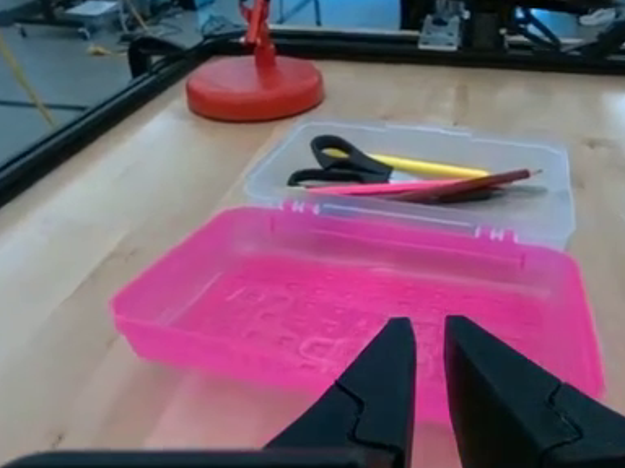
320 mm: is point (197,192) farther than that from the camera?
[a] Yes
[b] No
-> a
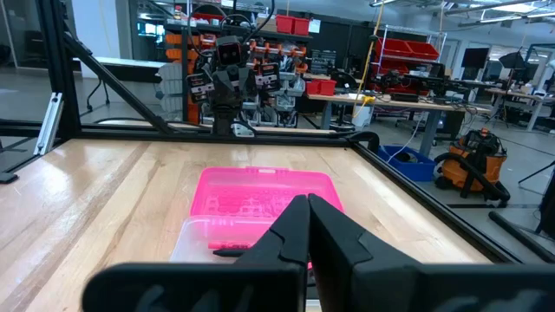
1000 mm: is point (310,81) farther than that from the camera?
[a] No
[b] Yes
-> b
